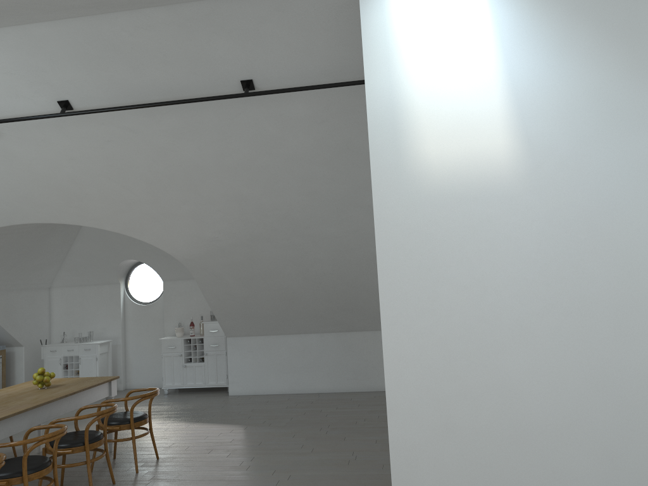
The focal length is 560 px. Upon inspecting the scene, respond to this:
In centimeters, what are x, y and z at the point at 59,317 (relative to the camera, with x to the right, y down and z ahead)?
(-481, 167, 1019)

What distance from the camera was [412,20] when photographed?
373cm

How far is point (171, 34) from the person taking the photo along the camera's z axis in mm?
4994

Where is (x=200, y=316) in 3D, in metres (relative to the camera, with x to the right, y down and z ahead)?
(-2.15, 1.57, 9.79)

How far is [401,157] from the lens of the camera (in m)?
3.66

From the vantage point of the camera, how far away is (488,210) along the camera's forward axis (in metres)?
3.55

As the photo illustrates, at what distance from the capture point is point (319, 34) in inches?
194

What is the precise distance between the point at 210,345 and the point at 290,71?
545 centimetres

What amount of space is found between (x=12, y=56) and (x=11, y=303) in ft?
17.8

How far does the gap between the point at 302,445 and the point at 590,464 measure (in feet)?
10.8

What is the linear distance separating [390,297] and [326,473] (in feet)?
7.66

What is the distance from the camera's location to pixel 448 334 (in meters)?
3.52

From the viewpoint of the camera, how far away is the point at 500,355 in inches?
137

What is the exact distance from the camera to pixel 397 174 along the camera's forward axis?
366 centimetres

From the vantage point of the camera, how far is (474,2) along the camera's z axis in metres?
3.68

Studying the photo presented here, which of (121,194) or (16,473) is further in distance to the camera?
(121,194)

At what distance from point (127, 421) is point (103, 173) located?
270 cm

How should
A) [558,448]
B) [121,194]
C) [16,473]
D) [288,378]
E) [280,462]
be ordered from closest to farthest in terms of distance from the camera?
[558,448], [16,473], [280,462], [121,194], [288,378]

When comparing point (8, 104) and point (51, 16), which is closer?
point (51, 16)

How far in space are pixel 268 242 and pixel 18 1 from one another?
4130mm

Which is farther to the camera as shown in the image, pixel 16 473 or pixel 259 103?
pixel 259 103

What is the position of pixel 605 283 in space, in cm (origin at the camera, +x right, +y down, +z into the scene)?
(171, 35, 341)

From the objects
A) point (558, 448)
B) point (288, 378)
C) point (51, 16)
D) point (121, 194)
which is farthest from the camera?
point (288, 378)
